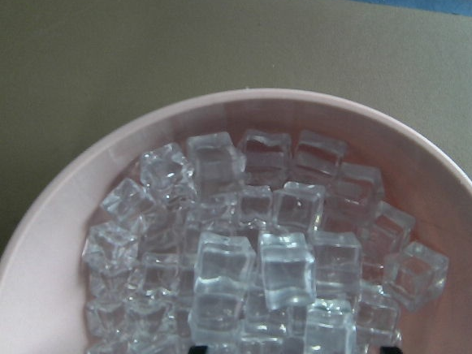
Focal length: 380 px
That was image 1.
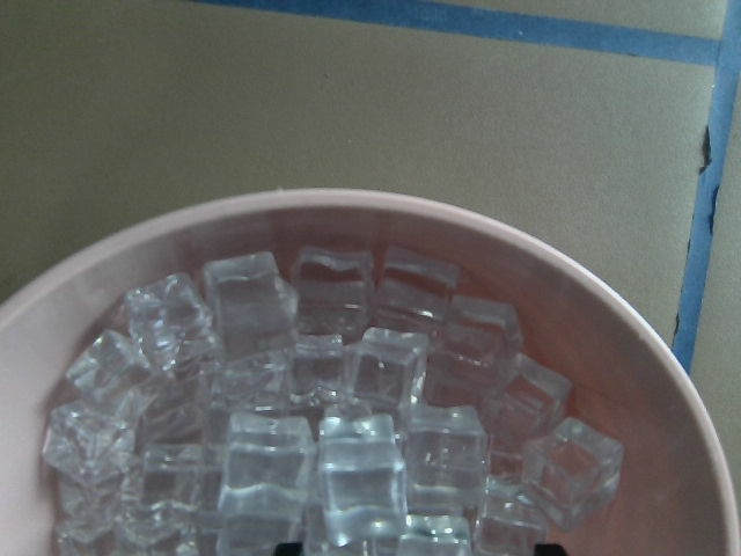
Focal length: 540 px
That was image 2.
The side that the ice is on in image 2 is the right.
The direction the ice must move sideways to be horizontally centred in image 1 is left.
